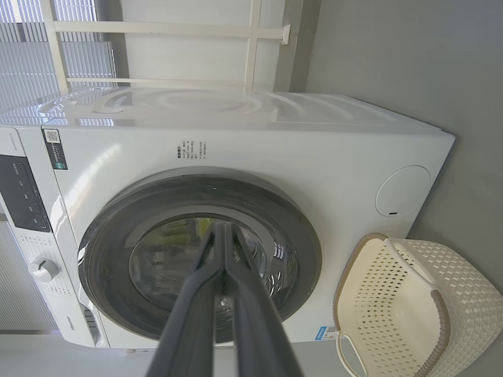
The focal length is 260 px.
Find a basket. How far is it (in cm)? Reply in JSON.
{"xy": [419, 309], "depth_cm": 51.7}
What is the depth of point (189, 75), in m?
1.033
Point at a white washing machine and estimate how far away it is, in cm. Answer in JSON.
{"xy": [126, 165], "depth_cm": 40.4}
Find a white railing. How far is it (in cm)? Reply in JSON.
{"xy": [252, 33], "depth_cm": 90.6}
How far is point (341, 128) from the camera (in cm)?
40.5
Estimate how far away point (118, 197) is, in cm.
40.2
